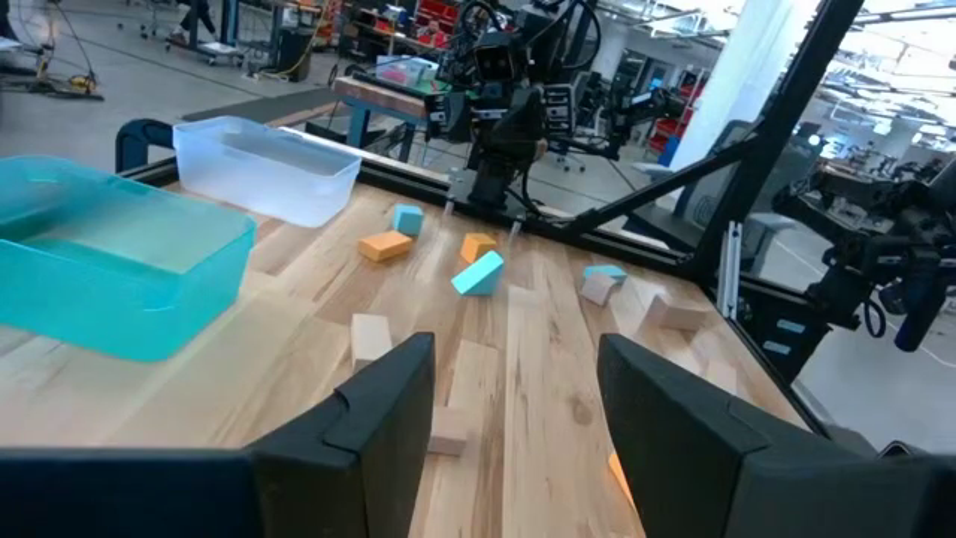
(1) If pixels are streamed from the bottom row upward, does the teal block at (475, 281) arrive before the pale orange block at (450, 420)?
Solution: no
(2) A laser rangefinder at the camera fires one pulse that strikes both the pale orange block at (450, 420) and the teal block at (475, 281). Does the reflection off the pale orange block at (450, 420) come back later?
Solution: no
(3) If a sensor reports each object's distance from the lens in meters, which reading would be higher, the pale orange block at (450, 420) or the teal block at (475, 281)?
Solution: the teal block
